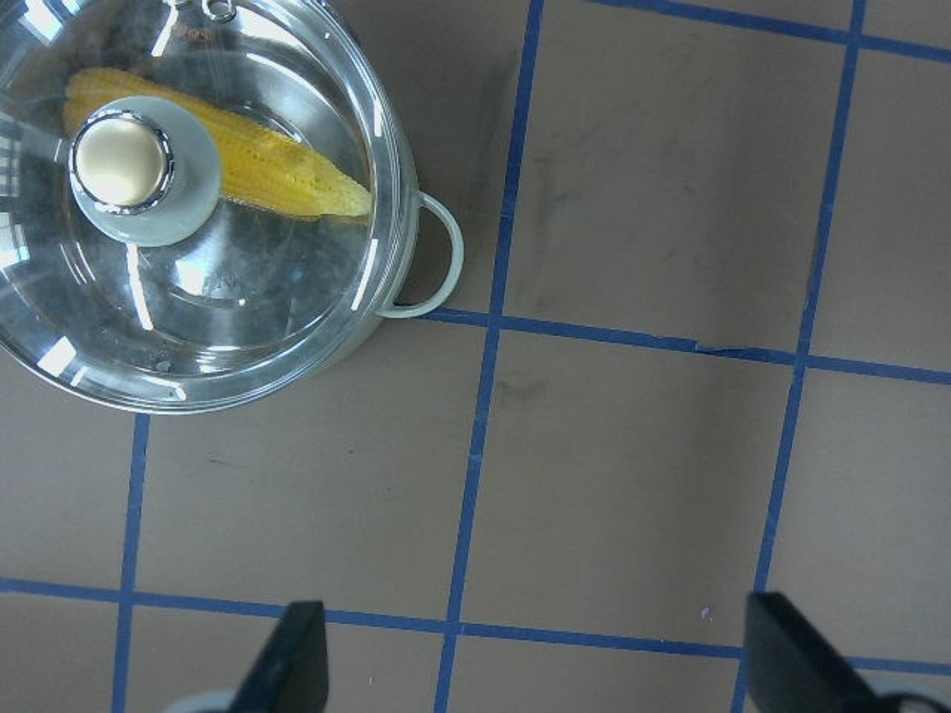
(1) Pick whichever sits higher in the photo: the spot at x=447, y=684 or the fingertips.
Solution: The fingertips are higher in the photo.
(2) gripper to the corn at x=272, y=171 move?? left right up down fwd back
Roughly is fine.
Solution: 131mm left, 142mm up and 249mm forward in the hand's frame.
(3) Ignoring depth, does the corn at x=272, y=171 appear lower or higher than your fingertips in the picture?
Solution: The corn at x=272, y=171 is higher in the picture.
